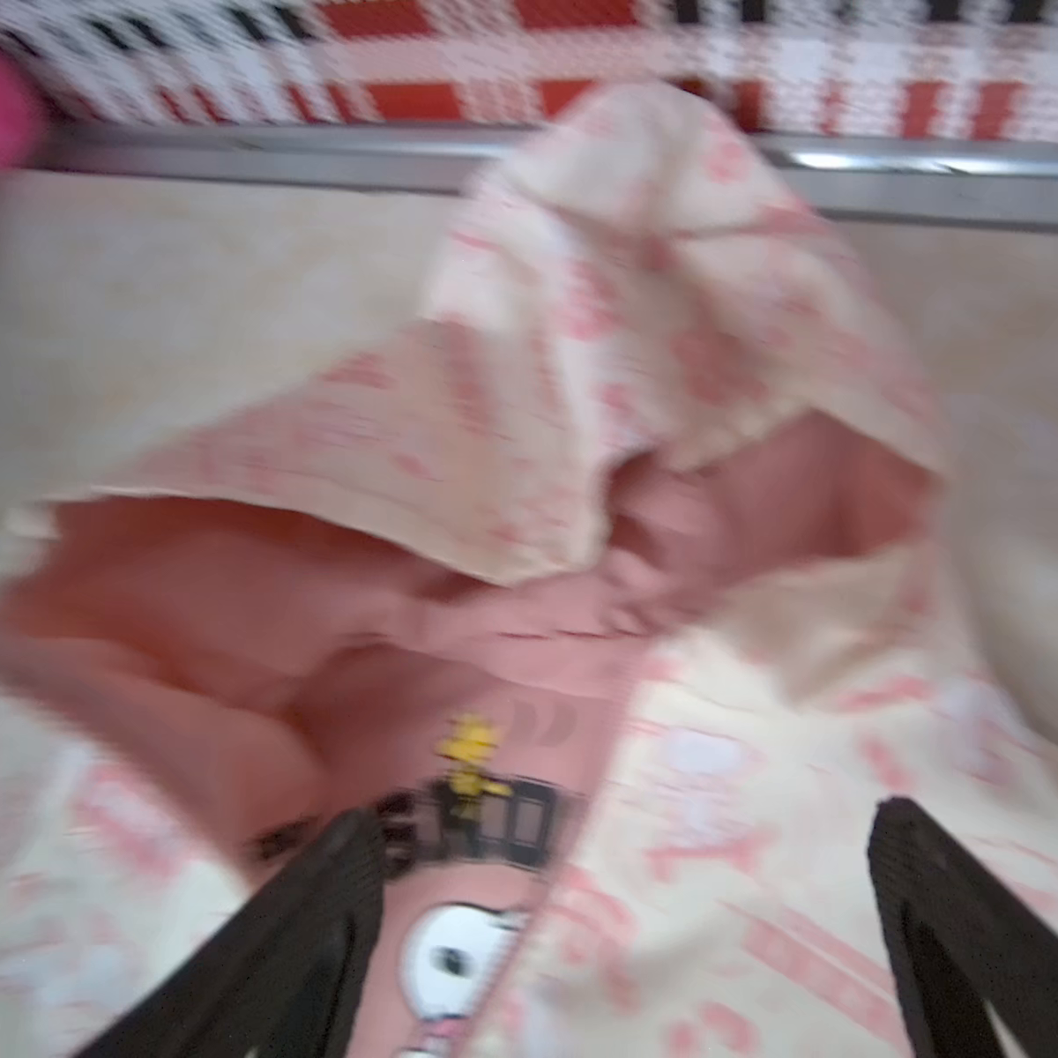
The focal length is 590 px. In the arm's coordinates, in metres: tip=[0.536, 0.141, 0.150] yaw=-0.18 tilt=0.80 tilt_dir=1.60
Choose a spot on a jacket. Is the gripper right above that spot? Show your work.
Jacket: at (774, 825)
Going straight down, the gripper lands at: (690, 793)
Gap right in the picture ≈ 0.027 m
Gap up in the picture ≈ -0.009 m
Picture right, in the arm's axes = (cos(yaw), sin(yaw)) = (cos(-0.18), sin(-0.18)) = (0.984, -0.179)
Picture up, in the arm's axes = (-sin(yaw), cos(yaw)) = (0.179, 0.984)
Move = gap right × picture right + gap up × picture up = 0.027 × (0.984, -0.179) + (-0.009) × (0.179, 0.984) = (0.025, -0.014) m
New position = tip + move = (0.536, 0.141) + (0.025, -0.014) = (0.561, 0.127) m
Length of the move = √(0.025² + (-0.014)²) = 0.029 m
Lined up (within 0.02 m)? 0.029 ≥ 0.02, so no
